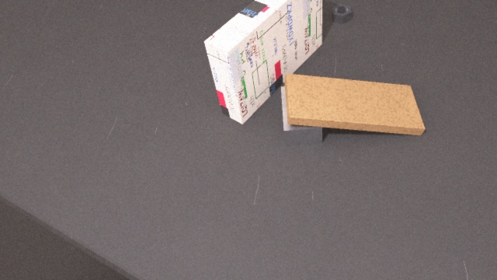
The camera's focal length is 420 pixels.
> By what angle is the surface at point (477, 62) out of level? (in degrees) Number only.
0
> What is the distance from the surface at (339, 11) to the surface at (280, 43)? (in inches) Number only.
5.0
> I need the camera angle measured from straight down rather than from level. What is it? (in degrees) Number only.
39
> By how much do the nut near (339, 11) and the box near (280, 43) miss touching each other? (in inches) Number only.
1.5
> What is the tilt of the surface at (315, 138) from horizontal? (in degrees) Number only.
90
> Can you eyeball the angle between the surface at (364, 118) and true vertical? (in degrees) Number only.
76
